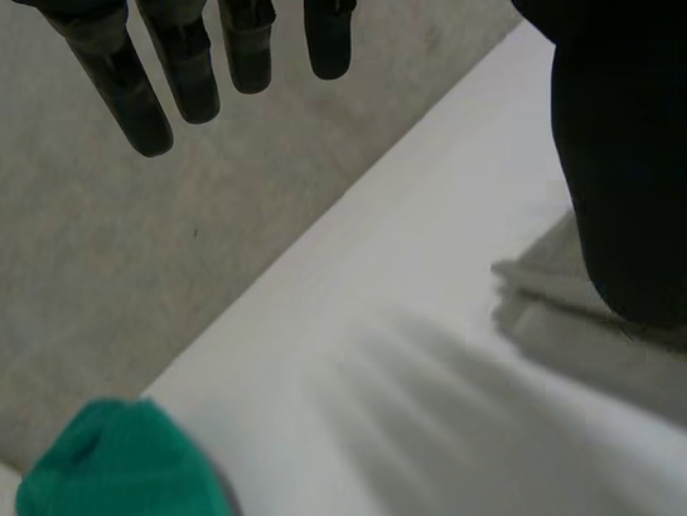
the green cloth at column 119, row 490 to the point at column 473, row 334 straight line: 226 mm.
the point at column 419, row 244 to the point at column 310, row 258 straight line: 192 mm.
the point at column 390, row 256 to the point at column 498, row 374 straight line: 196 mm.
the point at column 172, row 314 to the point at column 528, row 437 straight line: 520 mm.
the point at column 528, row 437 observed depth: 216 mm.
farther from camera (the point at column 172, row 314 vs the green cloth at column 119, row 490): The point at column 172, row 314.
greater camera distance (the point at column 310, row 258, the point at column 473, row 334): The point at column 310, row 258.
